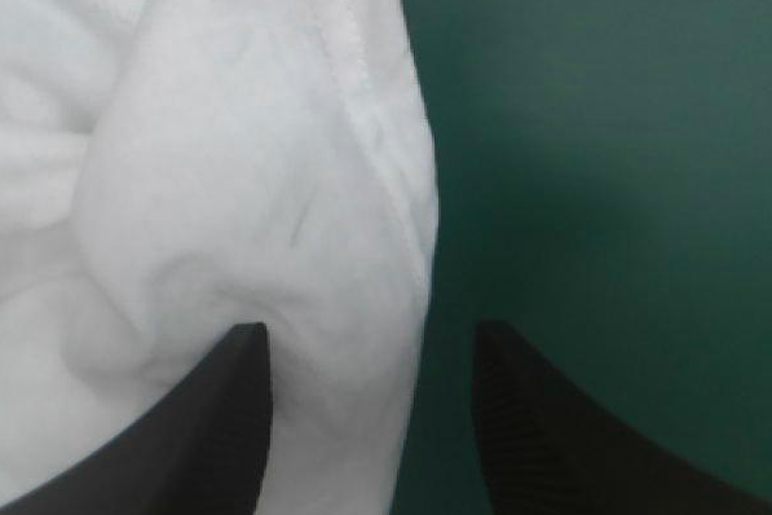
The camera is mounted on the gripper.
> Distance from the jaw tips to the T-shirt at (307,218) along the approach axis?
The approach-axis offset between the TCP and the T-shirt at (307,218) is 1.6 cm.
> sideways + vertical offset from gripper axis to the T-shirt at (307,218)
Depth aside, aligning with the T-shirt at (307,218) needs a move of 1.1 cm left and 2.5 cm up.
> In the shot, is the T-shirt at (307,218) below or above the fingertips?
The T-shirt at (307,218) appears above the fingertips in the shot.
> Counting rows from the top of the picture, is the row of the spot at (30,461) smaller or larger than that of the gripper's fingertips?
The row number is larger for the spot at (30,461).
